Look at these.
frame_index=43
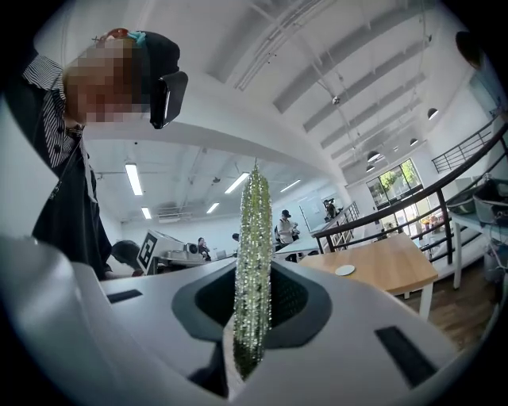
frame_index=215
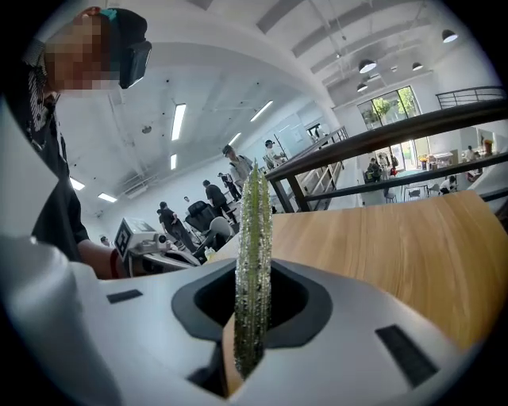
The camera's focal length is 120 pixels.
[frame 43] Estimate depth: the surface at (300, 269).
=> 7.1 cm
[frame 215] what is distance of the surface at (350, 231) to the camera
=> 36.4 cm
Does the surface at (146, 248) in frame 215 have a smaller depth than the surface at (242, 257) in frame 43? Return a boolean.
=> False
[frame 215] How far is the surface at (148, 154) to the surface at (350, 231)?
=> 690.5 cm
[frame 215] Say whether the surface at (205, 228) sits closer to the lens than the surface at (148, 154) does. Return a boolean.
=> True
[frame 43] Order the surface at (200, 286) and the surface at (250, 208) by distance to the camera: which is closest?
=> The surface at (200, 286)
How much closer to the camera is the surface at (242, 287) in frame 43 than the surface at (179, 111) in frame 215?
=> 233.4 cm
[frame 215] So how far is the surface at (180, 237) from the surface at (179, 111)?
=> 344.5 cm
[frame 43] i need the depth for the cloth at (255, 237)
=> 7.2 cm
